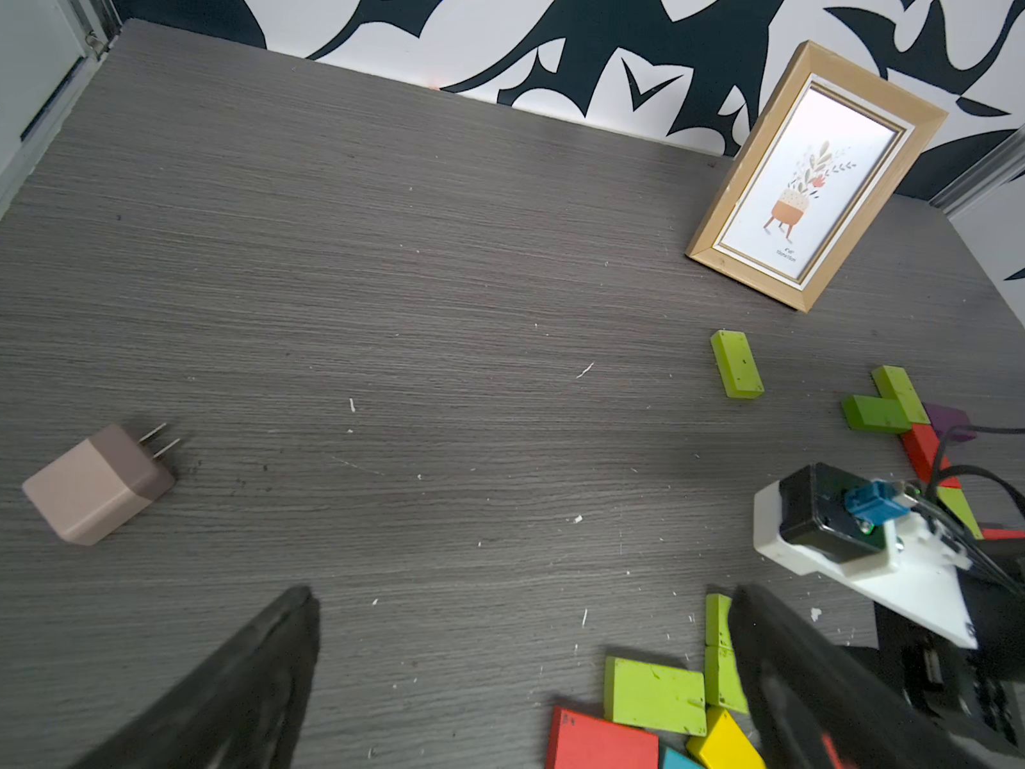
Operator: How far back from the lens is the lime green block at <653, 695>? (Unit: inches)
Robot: Estimated at 9.9 inches.
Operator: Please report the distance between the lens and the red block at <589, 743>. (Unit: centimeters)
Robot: About 23.3 centimeters.
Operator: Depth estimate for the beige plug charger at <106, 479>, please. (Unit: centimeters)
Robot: Its depth is about 22.3 centimeters.
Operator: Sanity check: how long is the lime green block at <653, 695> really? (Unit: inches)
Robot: Somewhere around 2.4 inches.
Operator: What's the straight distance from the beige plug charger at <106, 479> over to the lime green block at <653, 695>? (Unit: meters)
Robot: approx 0.319 meters
